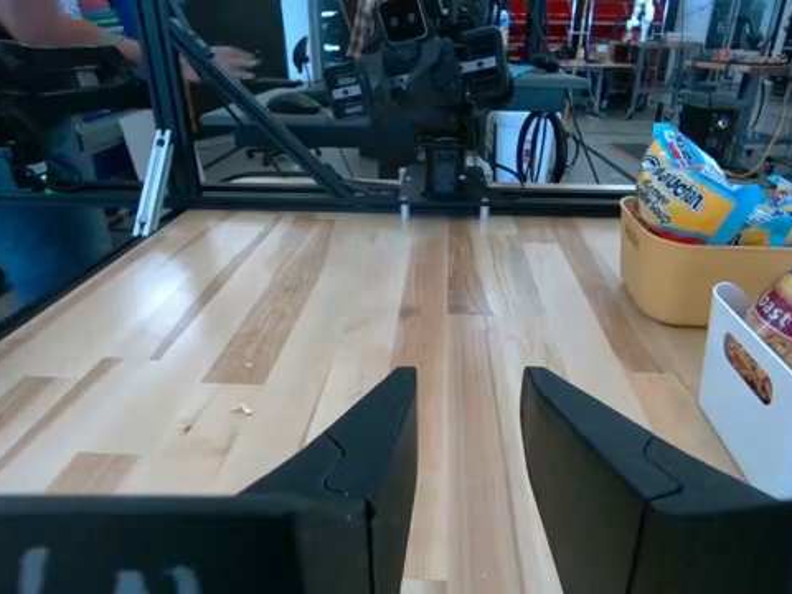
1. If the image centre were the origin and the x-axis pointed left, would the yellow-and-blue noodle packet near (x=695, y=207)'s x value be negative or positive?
Negative.
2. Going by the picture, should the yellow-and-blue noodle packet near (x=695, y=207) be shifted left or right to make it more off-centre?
Right.
